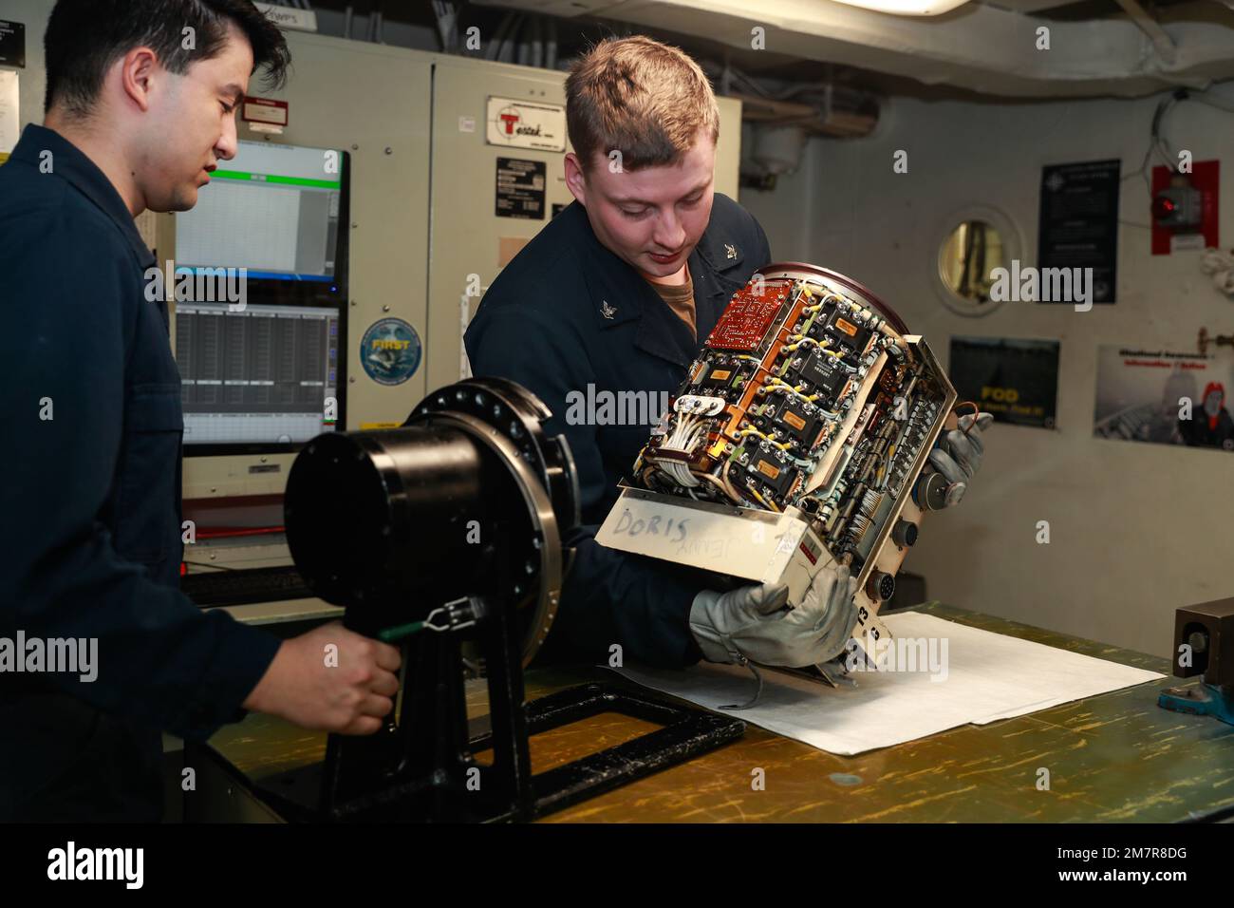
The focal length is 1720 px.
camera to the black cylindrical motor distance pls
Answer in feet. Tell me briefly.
Depth: 5.9 feet.
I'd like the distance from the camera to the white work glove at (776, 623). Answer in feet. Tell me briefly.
Around 6.8 feet.
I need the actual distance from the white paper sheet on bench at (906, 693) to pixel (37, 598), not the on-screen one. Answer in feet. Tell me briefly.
Around 3.6 feet.
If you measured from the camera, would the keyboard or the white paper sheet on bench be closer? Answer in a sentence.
The white paper sheet on bench is in front.
